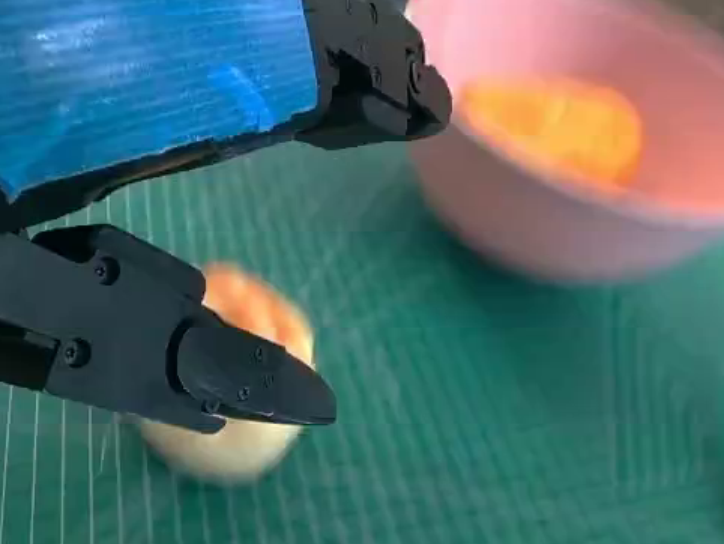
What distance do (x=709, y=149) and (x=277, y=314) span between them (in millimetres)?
244

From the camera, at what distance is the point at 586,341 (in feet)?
1.01

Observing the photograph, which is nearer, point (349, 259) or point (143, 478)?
point (143, 478)

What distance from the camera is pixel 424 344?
0.28 metres

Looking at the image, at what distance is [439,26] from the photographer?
1.029ft

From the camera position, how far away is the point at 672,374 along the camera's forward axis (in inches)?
12.03

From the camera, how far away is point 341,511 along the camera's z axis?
8.73 inches

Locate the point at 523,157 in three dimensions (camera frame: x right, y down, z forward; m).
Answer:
(0.059, -0.042, 0.220)

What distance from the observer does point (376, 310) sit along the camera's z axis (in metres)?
0.29

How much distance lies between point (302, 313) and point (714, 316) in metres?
0.24

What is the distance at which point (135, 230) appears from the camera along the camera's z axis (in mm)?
282

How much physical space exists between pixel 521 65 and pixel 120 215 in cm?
24.1

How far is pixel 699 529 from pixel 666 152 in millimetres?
192

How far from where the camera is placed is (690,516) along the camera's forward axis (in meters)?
0.26

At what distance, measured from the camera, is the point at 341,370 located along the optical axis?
0.855 ft

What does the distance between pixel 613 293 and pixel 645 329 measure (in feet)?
0.08

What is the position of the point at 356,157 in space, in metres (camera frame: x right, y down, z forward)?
(-0.004, -0.069, 0.356)

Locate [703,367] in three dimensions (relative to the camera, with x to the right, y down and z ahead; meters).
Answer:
(0.178, 0.050, 0.314)

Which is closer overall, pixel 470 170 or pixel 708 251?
pixel 470 170

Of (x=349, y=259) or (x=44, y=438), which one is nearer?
(x=44, y=438)

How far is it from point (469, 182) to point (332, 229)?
91 mm
